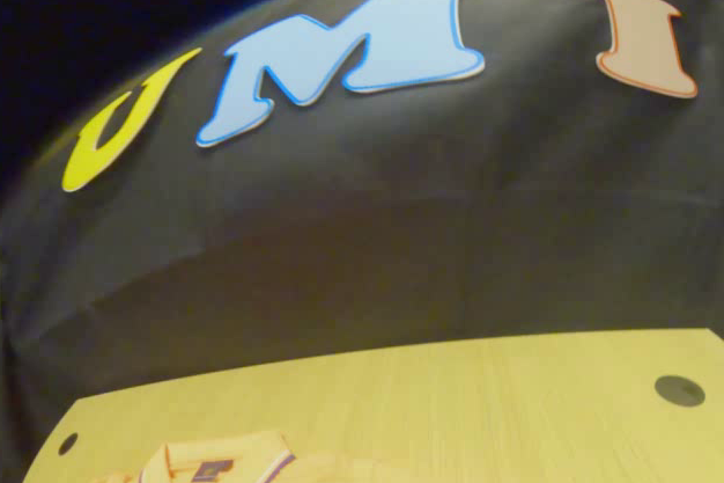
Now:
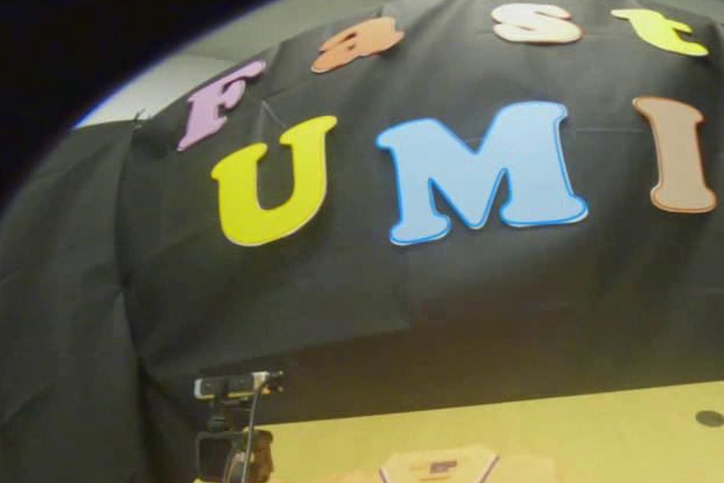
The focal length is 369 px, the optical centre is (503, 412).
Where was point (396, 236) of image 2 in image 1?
[203, 137]
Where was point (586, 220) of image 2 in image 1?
[482, 76]
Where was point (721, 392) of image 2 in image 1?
[689, 343]
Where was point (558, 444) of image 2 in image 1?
[392, 437]
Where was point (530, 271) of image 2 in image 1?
[378, 149]
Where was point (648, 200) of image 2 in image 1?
[590, 65]
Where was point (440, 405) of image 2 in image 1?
[255, 366]
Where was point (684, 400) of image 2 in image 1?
[636, 354]
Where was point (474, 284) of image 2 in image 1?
[292, 177]
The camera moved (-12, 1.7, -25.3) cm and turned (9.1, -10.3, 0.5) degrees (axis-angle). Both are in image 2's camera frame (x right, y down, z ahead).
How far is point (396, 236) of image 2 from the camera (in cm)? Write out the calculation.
In image 1: (203, 137)
Lens distortion: too large to triangulate
Estimated depth ≈ 55.0 cm
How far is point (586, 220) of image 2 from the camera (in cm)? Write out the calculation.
In image 1: (482, 76)
Lens distortion: too large to triangulate
Estimated depth ≈ 53.0 cm
